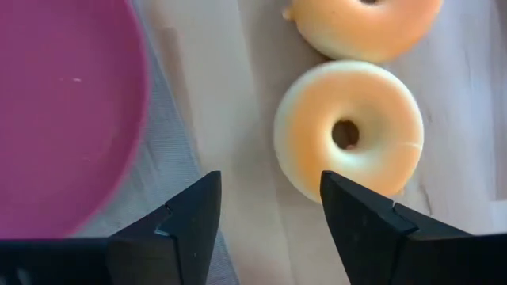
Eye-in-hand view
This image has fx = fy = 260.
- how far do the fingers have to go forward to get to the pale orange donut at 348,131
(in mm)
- Approximately 47 millimetres.
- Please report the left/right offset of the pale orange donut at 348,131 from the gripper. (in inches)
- Right by 1.8 inches.
